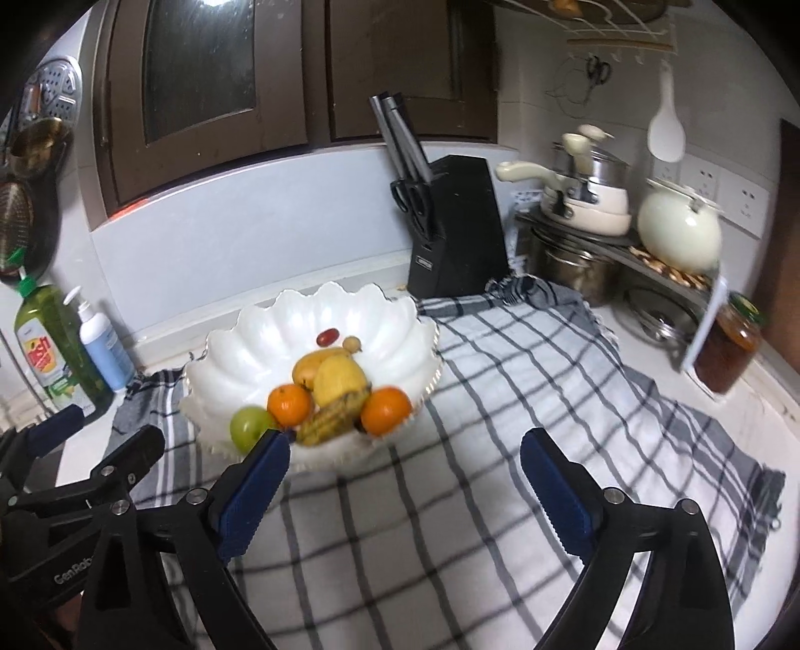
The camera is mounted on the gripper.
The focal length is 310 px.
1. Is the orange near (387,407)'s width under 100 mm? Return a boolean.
true
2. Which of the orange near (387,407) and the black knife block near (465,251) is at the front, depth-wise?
the orange
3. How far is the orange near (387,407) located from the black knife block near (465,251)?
289 mm
